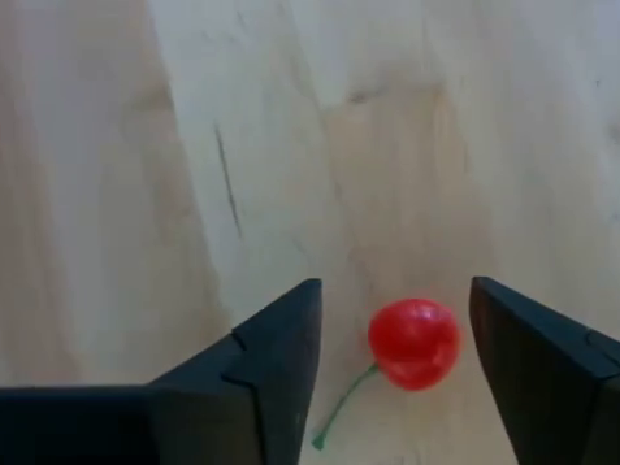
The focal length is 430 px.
fingertip move to the small red cherry-like fruit: 2 mm right, 13 mm down, 5 mm forward
